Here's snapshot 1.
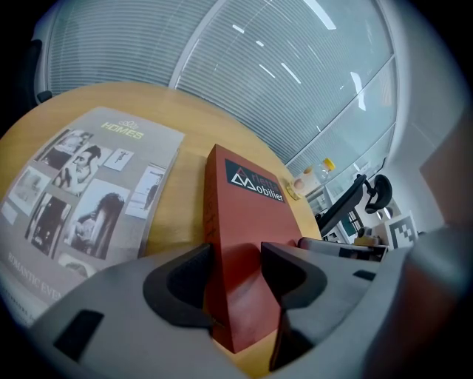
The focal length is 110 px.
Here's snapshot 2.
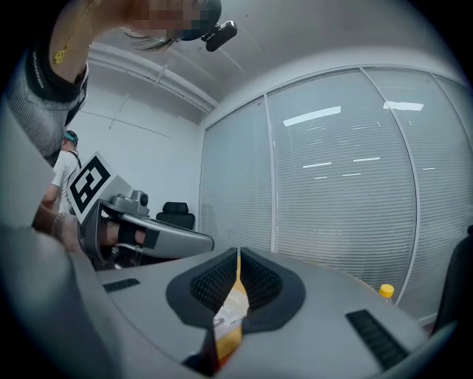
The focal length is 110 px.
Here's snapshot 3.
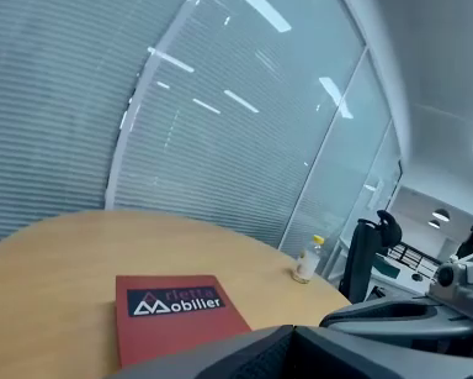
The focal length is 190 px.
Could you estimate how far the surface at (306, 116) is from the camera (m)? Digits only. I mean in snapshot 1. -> 0.67
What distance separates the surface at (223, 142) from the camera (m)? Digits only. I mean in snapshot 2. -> 1.38
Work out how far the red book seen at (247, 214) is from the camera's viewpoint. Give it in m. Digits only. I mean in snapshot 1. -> 0.12
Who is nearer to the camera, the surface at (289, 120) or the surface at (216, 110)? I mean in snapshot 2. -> surface at (289, 120)
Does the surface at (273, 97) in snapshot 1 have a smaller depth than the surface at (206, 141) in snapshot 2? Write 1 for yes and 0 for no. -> 1
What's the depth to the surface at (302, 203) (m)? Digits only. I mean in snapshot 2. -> 0.75
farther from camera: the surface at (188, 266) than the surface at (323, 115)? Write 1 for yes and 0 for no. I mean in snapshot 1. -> 0
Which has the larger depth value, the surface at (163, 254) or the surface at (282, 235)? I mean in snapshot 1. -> surface at (282, 235)
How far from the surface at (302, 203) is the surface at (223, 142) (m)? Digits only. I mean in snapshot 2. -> 1.16
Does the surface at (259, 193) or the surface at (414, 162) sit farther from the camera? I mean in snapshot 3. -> surface at (414, 162)
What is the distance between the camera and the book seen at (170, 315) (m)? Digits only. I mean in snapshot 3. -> 0.21
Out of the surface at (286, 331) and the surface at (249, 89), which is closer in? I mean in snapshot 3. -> surface at (286, 331)
